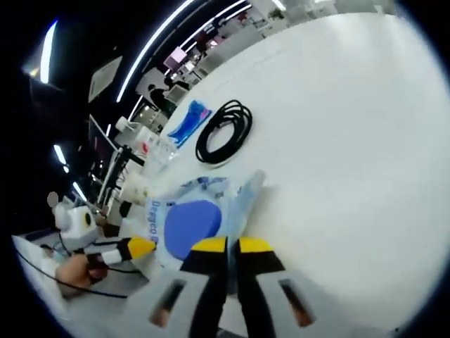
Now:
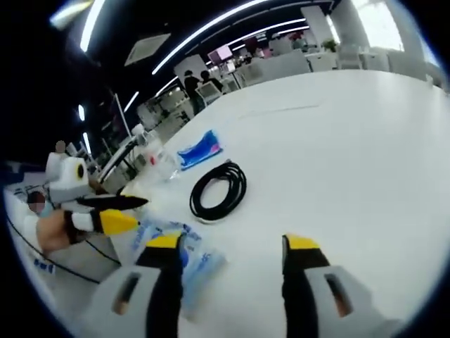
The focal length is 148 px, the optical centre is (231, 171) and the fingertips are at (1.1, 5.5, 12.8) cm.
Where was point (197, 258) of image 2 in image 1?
[232, 198]
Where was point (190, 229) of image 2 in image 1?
[207, 179]
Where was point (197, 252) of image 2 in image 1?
[229, 192]
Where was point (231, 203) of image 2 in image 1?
[240, 135]
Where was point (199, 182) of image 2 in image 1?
[200, 137]
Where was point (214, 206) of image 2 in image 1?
[223, 145]
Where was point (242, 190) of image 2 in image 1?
[249, 120]
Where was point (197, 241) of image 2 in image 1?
[223, 181]
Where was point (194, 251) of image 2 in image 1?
[224, 194]
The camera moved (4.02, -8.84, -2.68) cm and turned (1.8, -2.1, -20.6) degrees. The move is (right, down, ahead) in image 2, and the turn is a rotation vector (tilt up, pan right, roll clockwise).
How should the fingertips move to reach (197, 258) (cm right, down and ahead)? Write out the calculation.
Match in image 1: (232, 198)
Lens distortion: too large to triangulate
Estimated depth: about 16.9 cm
Right of the camera: about -4.5 cm
Down from the camera: about 11.6 cm
From the fingertips = (right, down, depth) - fingertips = (-4.5, 11.6, 16.9) - (1.1, 5.5, 12.8) = (-5.6, 6.1, 4.1) cm
Is that point where the fingertips would close? no
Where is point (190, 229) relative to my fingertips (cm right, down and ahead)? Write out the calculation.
Match in image 1: (207, 179)
Lens distortion: too large to triangulate
Estimated depth: about 21.6 cm
Right of the camera: about -6.6 cm
Down from the camera: about 9.4 cm
From the fingertips = (right, down, depth) - fingertips = (-6.6, 9.4, 21.6) - (1.1, 5.5, 12.8) = (-7.7, 3.9, 8.8) cm
Is that point where the fingertips would close? no
